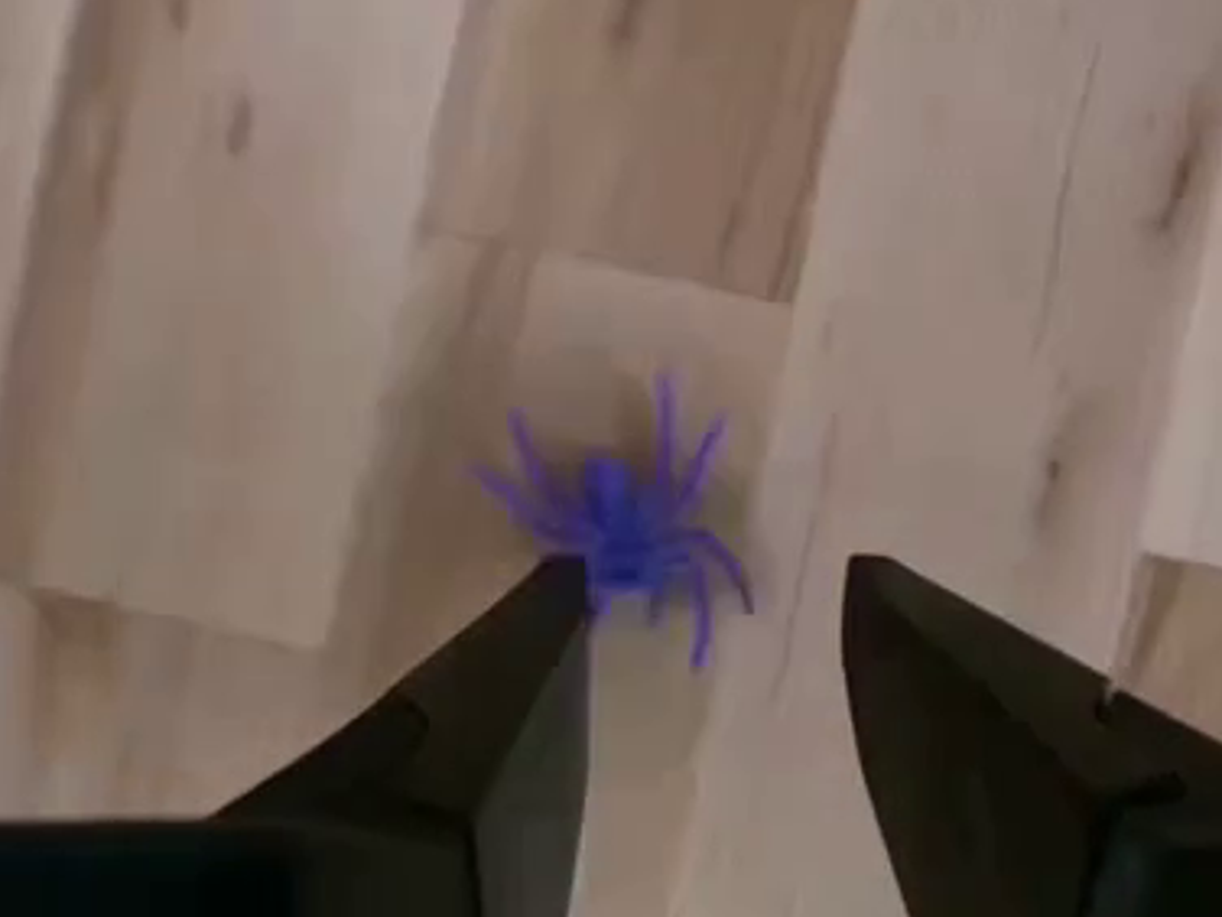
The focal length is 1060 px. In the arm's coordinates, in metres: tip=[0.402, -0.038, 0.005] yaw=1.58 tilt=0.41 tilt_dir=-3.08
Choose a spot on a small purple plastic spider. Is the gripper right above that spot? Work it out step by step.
Small purple plastic spider: pixel (635, 538)
Where the gripper would land: (726, 587)
Offset right in the image ≈ -0.010 m
Offset up in the image ≈ 0.006 m
Image right, in the arm's axes = (cos(yaw), sin(yaw)) = (cos(1.58), sin(1.58)) = (-0.009, 1.000)
Image up, in the arm's axes = (-sin(yaw), cos(yaw)) = (-1.000, -0.009)
Move = offset right × image right + offset up × image up = -0.010 × (-0.009, 1.000) + 0.006 × (-1.000, -0.009) = (-0.006, -0.010) m
New position = tip + move = (0.402, -0.038) + (-0.006, -0.010) = (0.396, -0.048) m
Length of the move = √((-0.006)² + (-0.010)²) = 0.012 m
Lined up (within 0.02 m)? 0.012 < 0.02, so yes
